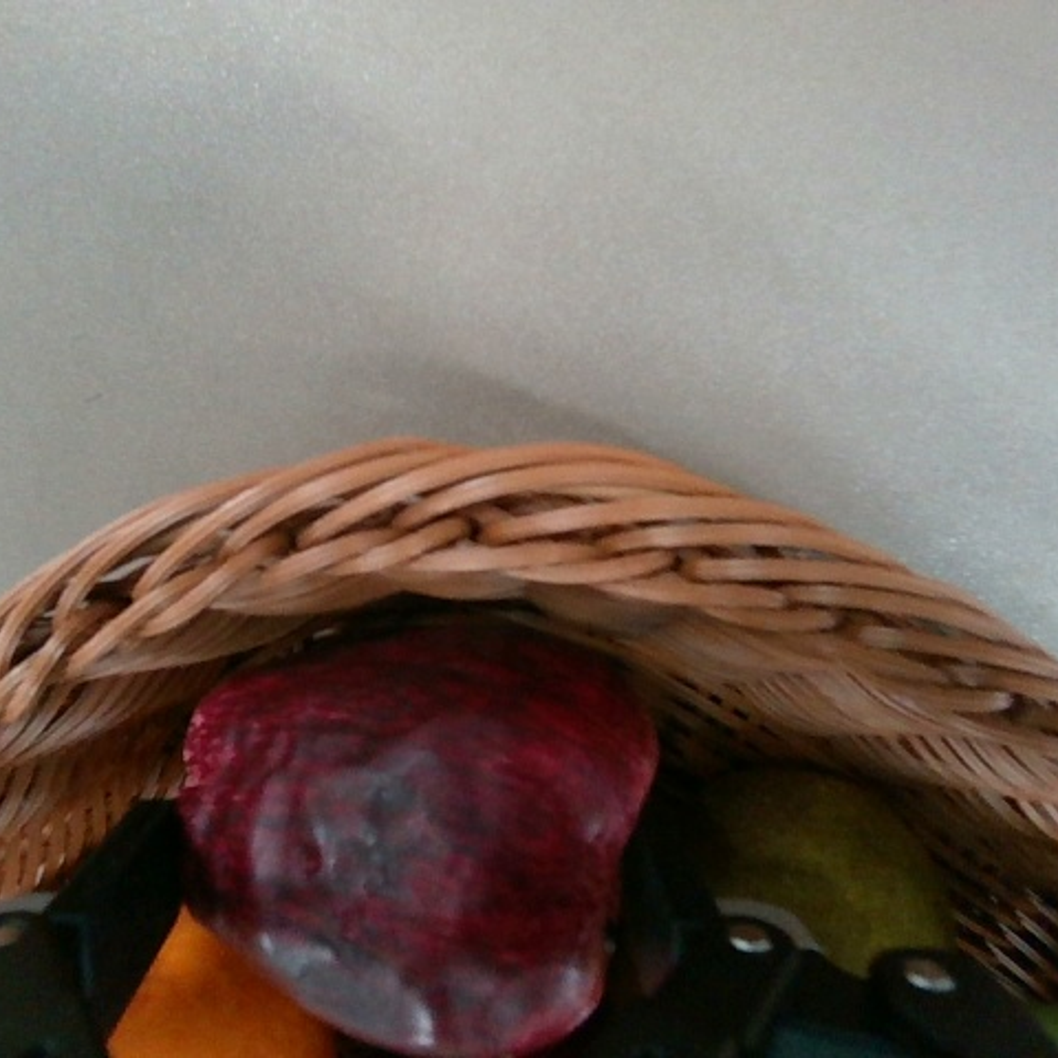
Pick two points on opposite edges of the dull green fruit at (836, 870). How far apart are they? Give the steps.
Real size: about 4.6 cm
Endpoints: (703, 809), (951, 924)
Size in pixels = sqrt((951 - 703)^2 + (924 - 809)^2) = 273 px
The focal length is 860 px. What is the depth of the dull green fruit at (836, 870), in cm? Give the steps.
Distance from the camera = focal length * real size / size in pixels = 860 * 4.6 / 273 = 14.5 cm
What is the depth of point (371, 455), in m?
0.115
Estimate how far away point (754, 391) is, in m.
0.170
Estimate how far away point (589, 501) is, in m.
0.114
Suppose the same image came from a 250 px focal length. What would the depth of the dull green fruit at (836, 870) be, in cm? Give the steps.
Distance from the camera = focal length * real size / size in pixels = 250 * 4.6 / 273 = 4.2 cm
